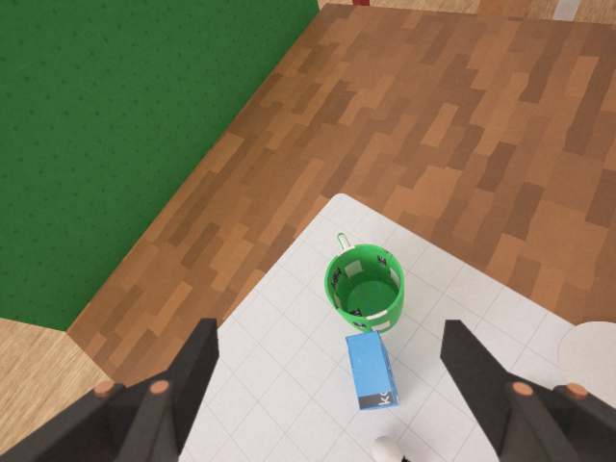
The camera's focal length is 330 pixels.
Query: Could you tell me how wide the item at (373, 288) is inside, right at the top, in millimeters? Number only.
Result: 78
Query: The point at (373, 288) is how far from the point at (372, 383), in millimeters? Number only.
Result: 181
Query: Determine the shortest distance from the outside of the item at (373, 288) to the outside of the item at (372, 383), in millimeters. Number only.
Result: 17
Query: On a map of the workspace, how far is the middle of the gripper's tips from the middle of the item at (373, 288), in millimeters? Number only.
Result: 95
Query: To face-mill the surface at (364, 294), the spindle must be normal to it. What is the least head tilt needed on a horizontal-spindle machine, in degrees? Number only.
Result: 90
